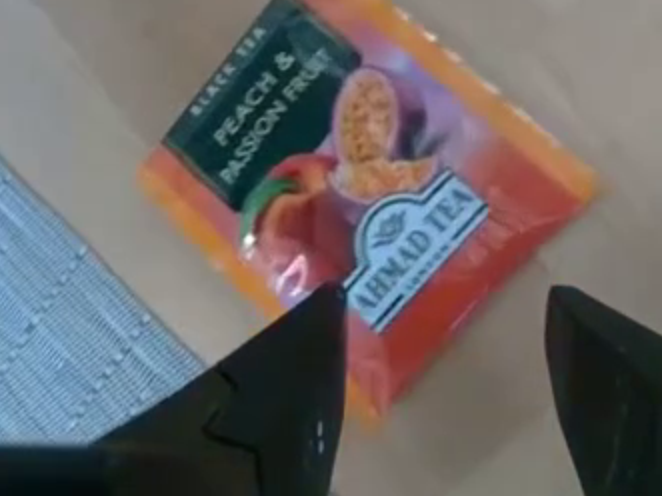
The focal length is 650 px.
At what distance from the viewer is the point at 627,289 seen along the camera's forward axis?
11.2 centimetres

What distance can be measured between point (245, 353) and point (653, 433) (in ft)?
0.159

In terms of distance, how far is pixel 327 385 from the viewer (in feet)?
0.279

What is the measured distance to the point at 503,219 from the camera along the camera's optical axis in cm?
11.9

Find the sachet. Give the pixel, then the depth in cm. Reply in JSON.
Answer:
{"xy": [355, 161], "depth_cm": 13.0}

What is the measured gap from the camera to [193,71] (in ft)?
0.500

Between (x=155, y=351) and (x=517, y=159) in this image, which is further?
(x=155, y=351)

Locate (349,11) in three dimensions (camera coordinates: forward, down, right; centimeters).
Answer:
(13.4, -5.0, 0.4)

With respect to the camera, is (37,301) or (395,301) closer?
(395,301)

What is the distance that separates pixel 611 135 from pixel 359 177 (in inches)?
1.92

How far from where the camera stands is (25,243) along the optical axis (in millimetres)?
173

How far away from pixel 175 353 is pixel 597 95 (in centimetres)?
10.6

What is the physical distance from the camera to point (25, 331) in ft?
0.565

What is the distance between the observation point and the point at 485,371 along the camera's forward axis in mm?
123

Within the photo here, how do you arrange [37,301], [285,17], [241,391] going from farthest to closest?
[37,301] > [285,17] > [241,391]

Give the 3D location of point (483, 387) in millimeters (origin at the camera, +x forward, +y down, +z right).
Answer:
(123, 27, 29)

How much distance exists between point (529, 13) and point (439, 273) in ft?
0.175

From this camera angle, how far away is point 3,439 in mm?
175
